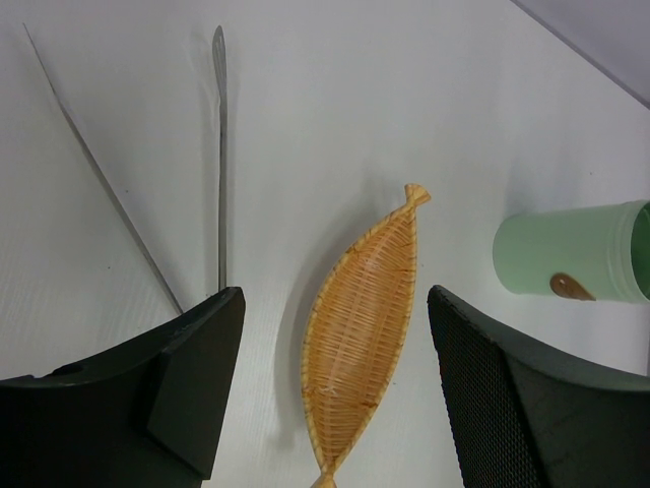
- I wonder if the surface at [192, 314] is further away from the camera than the surface at [393, 41]. Write 1 for yes and 0 for no.
- 0
- What's the z-distance of the surface at [206, 114] from the camera? Use a full sentence.
- The distance between the camera and the surface at [206, 114] comes out to 346 millimeters.
- In this picture, how far from the camera is the surface at [248, 435]? Use a full sentence.
- The image puts the surface at [248, 435] at a depth of 350 millimeters.
- Compute the depth of the surface at [504, 117] in camera coordinates. Use a full sentence.
- The distance between the lens and the surface at [504, 117] is 528 millimeters.
